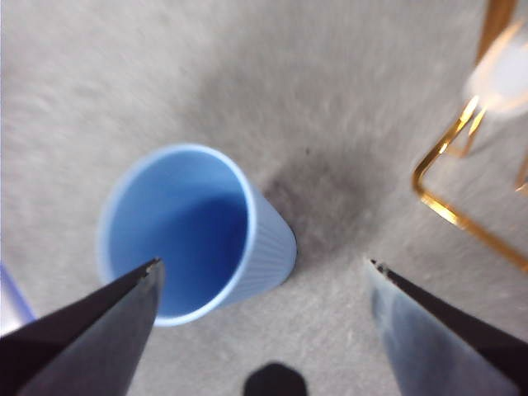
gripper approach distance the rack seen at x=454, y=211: 90 millimeters
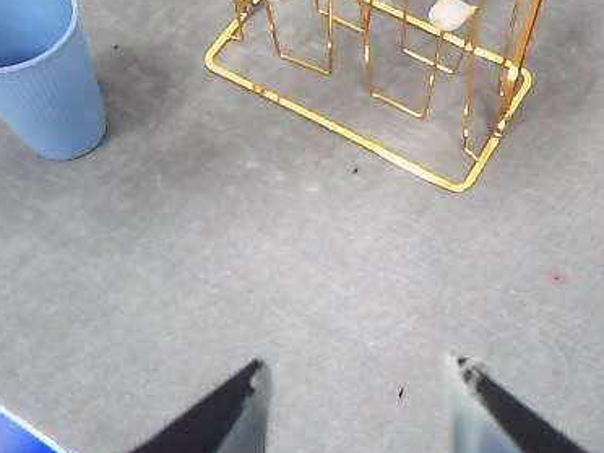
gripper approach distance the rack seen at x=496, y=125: 411 millimeters
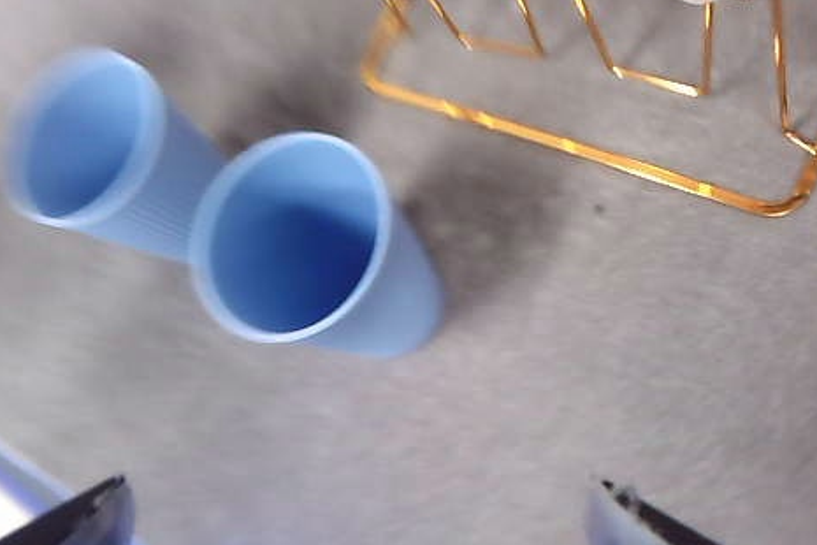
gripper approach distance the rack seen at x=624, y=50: 285 millimeters
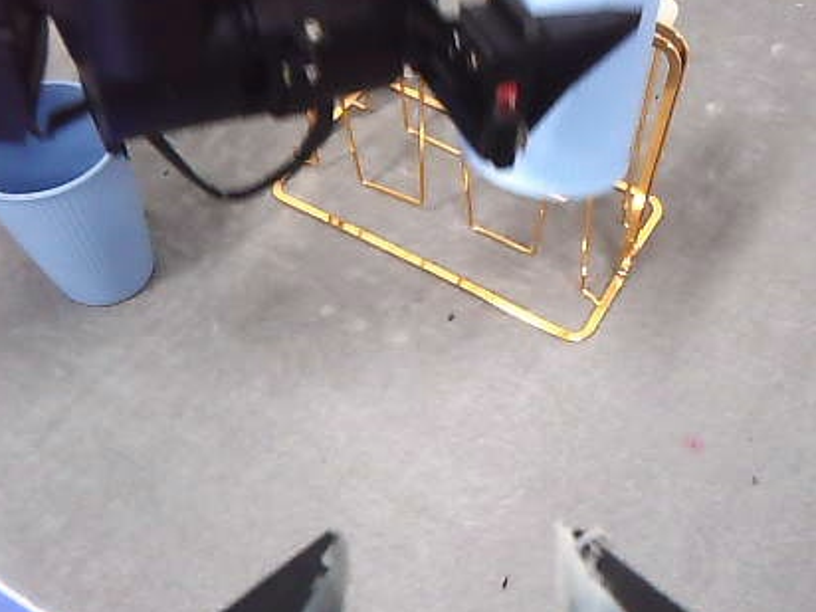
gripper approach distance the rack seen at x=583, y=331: 381 millimeters
